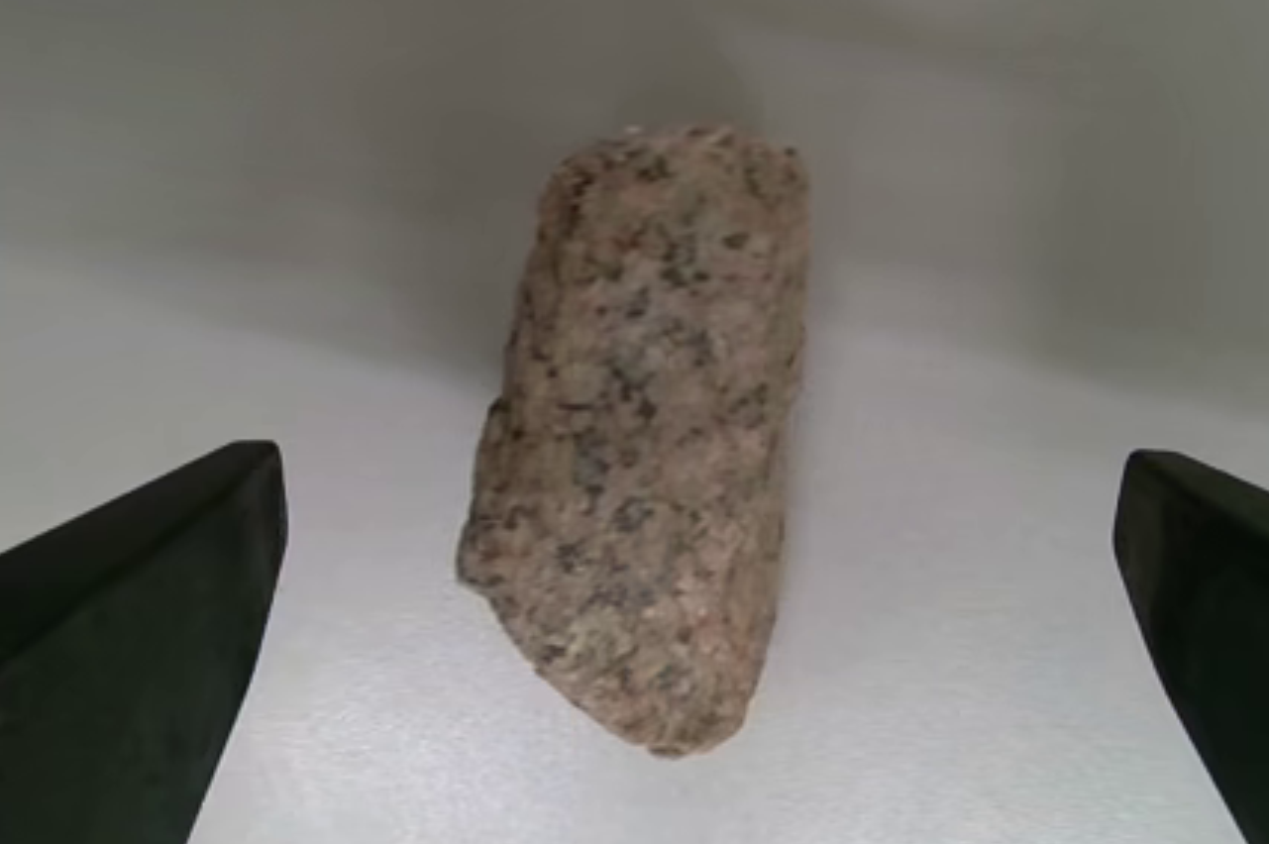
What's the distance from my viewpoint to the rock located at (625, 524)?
Approx. 11.0 cm

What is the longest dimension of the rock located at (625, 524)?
Approx. 5.8 cm

